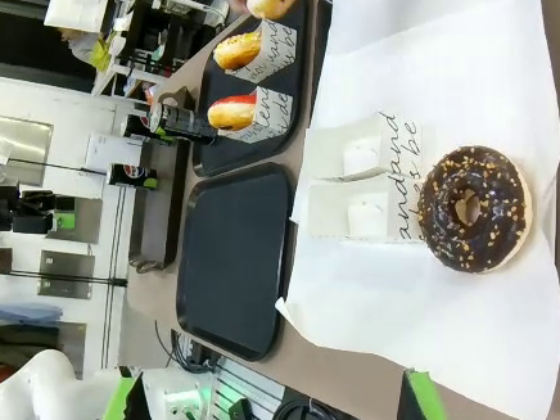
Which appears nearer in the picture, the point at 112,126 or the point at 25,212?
the point at 25,212

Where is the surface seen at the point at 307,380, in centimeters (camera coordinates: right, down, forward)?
(3.1, 18.4, 48.3)

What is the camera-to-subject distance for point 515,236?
0.285m

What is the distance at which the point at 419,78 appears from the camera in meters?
0.405

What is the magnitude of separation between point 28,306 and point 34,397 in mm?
2879

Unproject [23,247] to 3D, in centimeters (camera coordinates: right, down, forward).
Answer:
(-196.3, 25.4, 322.4)

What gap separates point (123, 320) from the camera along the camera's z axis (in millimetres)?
3474

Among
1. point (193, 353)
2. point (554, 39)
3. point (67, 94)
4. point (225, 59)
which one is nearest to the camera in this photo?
point (554, 39)

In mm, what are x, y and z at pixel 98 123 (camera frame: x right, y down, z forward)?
(-1431, -708, 3504)

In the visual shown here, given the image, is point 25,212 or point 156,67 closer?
point 25,212

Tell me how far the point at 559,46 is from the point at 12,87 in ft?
12.411

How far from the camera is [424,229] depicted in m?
0.341

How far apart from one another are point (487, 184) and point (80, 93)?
145.36 inches

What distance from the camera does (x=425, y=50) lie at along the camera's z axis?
0.401 m

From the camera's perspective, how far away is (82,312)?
3.447m

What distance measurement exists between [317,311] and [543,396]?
0.794 ft

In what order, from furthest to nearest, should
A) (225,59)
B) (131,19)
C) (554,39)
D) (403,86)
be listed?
(131,19) → (225,59) → (403,86) → (554,39)

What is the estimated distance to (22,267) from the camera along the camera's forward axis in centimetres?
321.3

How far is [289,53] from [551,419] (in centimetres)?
49.9

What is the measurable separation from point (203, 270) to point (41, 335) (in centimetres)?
322.3

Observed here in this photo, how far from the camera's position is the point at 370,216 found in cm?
40.2

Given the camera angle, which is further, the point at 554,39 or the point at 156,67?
the point at 156,67

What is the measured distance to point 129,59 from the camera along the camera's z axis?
230.7 centimetres
